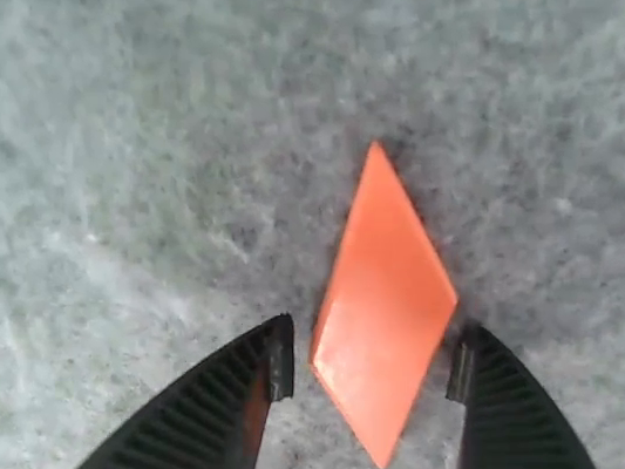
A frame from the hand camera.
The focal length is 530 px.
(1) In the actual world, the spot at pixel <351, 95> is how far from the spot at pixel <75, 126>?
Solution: about 0.055 m
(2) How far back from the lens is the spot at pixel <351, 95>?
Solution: about 0.100 m
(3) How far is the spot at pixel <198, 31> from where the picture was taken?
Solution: about 0.097 m
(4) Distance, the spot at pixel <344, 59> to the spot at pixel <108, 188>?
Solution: about 0.055 m
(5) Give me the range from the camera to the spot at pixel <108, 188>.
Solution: about 0.112 m
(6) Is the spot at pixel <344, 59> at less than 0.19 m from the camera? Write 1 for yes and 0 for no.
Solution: 1
